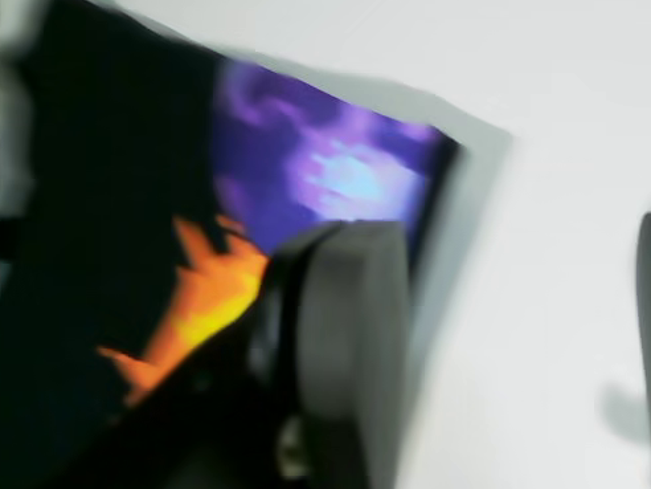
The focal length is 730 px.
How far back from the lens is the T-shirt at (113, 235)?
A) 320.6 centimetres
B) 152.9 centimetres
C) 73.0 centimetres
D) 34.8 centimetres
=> D
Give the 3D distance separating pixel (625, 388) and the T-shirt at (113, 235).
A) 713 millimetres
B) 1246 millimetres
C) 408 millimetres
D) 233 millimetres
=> D
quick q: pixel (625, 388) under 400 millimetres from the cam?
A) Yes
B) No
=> A
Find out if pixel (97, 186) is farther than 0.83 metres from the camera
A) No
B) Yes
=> A
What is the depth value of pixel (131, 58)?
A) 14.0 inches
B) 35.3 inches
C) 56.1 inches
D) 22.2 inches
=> A
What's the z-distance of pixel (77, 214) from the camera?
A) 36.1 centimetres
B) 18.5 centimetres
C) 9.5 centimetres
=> A
